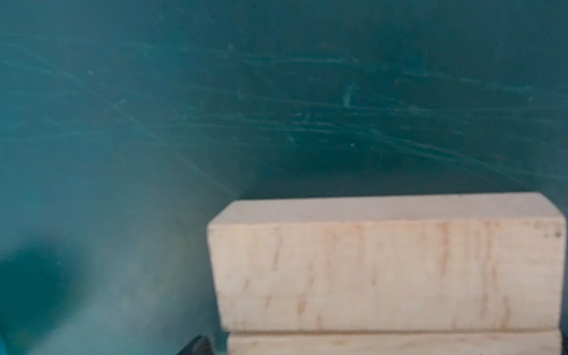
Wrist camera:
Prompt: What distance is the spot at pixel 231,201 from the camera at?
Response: Roughly 9.9 centimeters from the viewpoint.

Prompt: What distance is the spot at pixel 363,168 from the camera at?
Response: Roughly 8.6 centimeters from the viewpoint.

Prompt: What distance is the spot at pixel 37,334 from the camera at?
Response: Roughly 12.9 centimeters from the viewpoint.

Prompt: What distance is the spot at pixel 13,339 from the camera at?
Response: Roughly 13.2 centimeters from the viewpoint.

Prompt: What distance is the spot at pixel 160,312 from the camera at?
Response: Roughly 11.5 centimeters from the viewpoint.

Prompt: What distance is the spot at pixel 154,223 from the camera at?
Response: Roughly 10.7 centimeters from the viewpoint.

